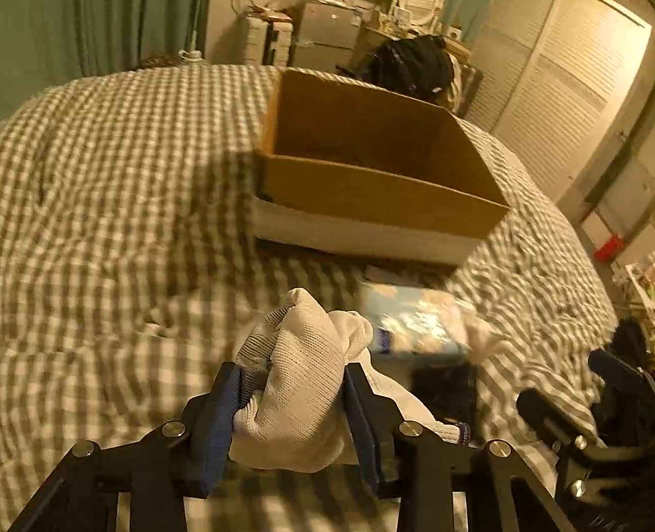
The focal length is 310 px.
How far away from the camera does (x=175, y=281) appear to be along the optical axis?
0.732ft

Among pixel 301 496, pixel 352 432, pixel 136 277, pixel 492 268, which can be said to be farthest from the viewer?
pixel 492 268

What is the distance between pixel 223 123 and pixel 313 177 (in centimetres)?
25.0

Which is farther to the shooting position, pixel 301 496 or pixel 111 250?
pixel 111 250

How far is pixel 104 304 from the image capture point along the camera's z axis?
7.77 inches

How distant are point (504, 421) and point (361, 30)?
223.5 centimetres

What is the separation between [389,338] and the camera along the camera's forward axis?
0.557ft

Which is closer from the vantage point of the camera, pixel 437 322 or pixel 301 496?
pixel 301 496

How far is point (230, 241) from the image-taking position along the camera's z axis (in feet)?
0.85

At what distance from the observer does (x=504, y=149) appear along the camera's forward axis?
628 millimetres

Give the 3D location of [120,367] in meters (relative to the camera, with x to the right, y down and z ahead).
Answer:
(-0.131, 0.063, 0.158)

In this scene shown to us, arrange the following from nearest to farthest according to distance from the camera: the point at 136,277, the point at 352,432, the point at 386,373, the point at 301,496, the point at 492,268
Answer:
1. the point at 352,432
2. the point at 301,496
3. the point at 386,373
4. the point at 136,277
5. the point at 492,268

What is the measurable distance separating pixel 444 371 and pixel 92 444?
194 millimetres

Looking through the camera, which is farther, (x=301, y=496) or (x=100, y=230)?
(x=100, y=230)

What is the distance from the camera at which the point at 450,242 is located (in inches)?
9.85

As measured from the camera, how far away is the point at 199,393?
0.535ft

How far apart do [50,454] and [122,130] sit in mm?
367

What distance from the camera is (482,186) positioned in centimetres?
25.9

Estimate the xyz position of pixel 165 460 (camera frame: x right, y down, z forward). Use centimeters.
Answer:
(-3.7, 4.6, 5.5)

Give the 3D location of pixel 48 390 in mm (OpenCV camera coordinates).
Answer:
(-184, 80, 130)

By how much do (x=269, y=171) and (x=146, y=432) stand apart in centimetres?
17.7

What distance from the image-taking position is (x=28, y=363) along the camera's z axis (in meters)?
0.14

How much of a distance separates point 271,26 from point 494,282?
1.73m
